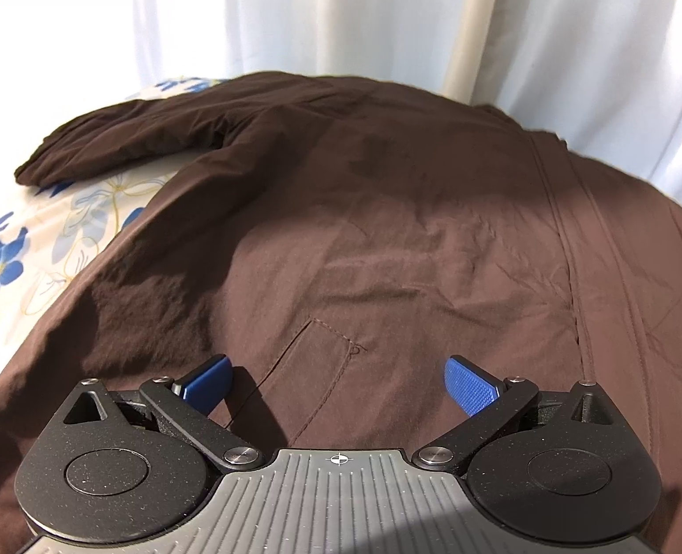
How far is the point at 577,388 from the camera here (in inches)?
3.02

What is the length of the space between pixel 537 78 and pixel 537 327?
1.532 feet

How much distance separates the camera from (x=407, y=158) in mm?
259

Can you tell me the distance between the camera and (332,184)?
225mm

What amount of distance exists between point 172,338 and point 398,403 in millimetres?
111

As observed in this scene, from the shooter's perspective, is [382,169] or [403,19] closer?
[382,169]

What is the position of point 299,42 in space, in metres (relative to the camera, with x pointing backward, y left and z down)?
(-0.451, 0.069, -0.396)

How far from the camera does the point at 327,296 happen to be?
167mm

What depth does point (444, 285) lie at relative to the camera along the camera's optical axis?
177 millimetres

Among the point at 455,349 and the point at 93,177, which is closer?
the point at 455,349

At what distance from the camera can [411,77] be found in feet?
1.483

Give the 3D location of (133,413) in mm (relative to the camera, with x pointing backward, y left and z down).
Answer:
(-78, 62, 40)

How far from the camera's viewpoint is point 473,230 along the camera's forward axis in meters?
0.212

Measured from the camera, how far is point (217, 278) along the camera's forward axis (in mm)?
173

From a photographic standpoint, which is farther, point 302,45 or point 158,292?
point 302,45

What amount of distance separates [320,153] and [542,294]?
0.190 meters

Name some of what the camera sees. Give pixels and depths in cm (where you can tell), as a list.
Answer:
- dark brown woven jacket (382,236): 19.8 cm
- floral bedsheet (42,253)

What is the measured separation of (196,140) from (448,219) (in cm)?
22.3
